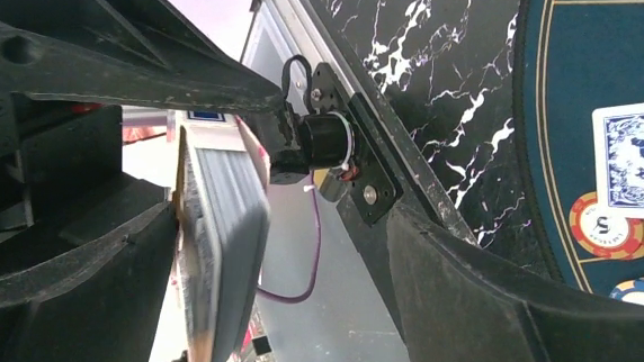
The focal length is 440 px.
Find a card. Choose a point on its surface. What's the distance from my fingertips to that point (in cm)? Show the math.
Where the fingertips would meet: pixel (279, 212), depth ~ 14.9 cm
Card: pixel (617, 124), depth ~ 25.3 cm
Forward = object depth - fingertip depth = 25.3 - 14.9 = 10.4 cm
Right of the fingertips ~ 19.5 cm
Down from the fingertips ~ -3.7 cm
Distance = sqrt(forward**2 + right**2 + down**2) = sqrt(10.4**2 + 19.5**2 + (-3.7)**2) = 22.4 cm
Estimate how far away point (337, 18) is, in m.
0.51
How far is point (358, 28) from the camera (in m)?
0.48
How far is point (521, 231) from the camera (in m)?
0.32
